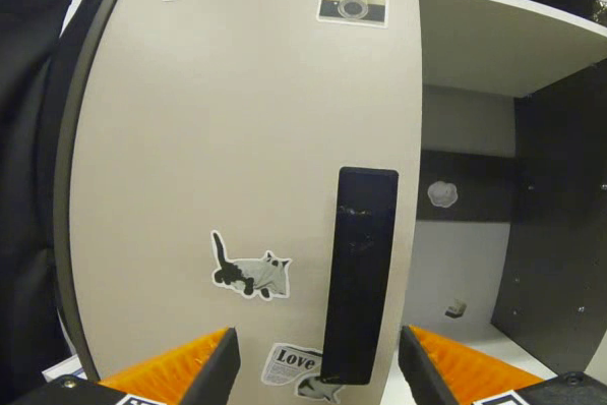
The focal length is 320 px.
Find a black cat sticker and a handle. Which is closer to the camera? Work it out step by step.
Black cat sticker: at (248, 276), depth ≈ 19.5 cm
Handle: at (366, 184), depth ≈ 16.0 cm
Comparison: 16.0 < 19.5
Closer to the camera: handle
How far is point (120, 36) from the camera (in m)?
0.209
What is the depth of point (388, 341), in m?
0.189
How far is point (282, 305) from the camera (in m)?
0.193
